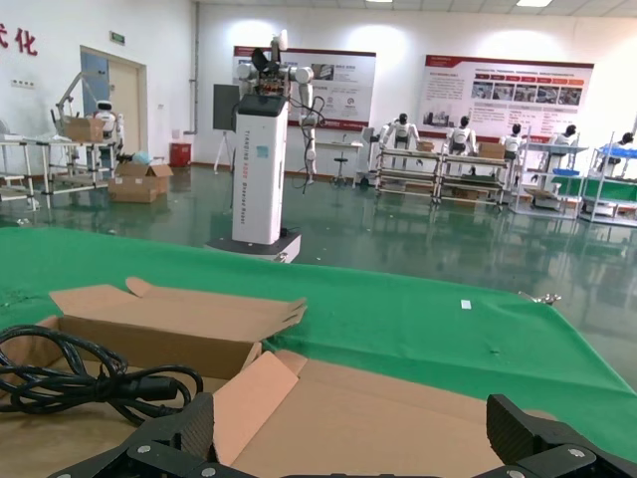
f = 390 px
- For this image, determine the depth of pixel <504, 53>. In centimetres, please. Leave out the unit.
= 615
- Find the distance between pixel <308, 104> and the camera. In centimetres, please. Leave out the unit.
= 269
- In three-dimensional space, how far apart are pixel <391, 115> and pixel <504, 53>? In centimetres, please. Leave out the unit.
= 197
